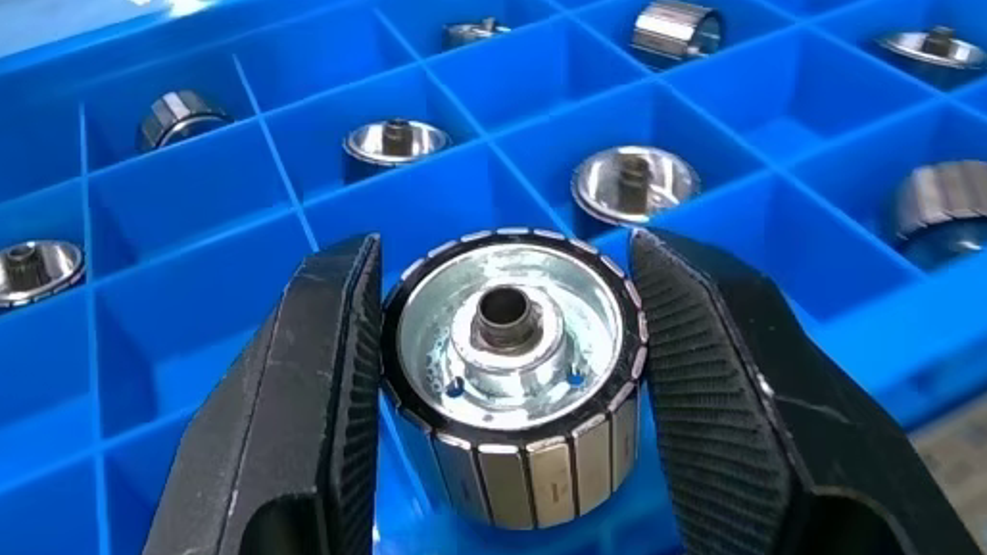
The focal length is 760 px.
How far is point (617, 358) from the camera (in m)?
0.097
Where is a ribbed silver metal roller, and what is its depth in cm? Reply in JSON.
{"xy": [517, 377], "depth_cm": 9.4}
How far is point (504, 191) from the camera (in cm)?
21.1
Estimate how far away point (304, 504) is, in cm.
6.2
